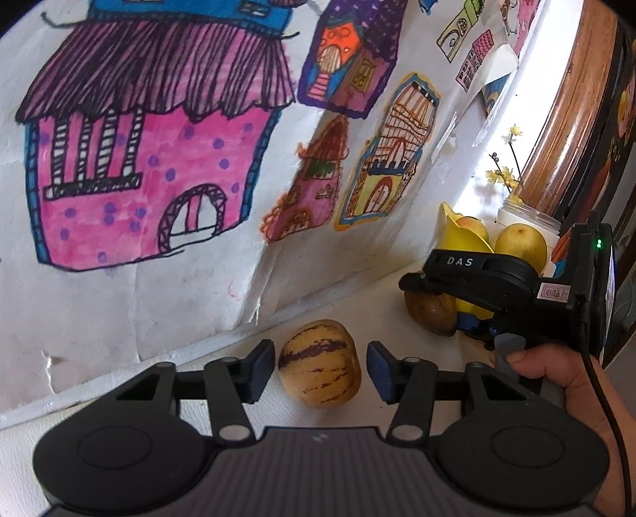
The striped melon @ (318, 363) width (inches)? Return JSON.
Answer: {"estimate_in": 1.6}
